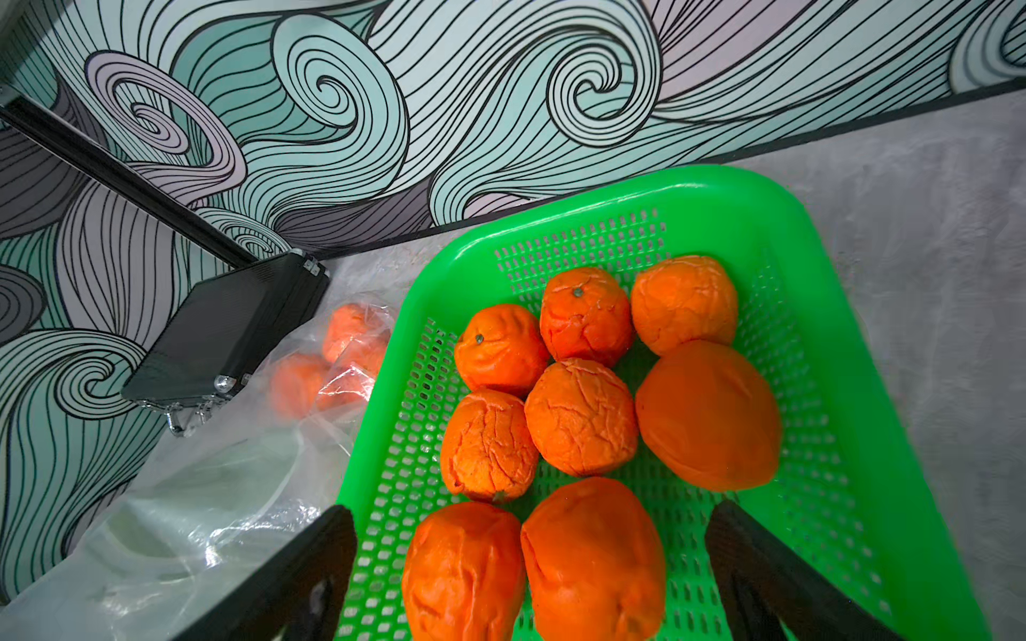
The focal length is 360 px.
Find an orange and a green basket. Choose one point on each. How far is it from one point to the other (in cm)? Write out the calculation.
Orange: pixel (589, 537), depth ~ 17.4 cm
Green basket: pixel (846, 503), depth ~ 14.2 cm
Difference in the image plane ~ 10.0 cm
Depth difference = 17.4 - 14.2 = 3.2 cm
Total distance = sqrt(difference in the image plane**2 + depth difference**2) = sqrt(10.0**2 + 3.2**2) = 10.5 cm
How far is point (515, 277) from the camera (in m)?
0.312
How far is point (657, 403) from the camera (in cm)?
19.4
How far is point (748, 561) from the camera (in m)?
0.081
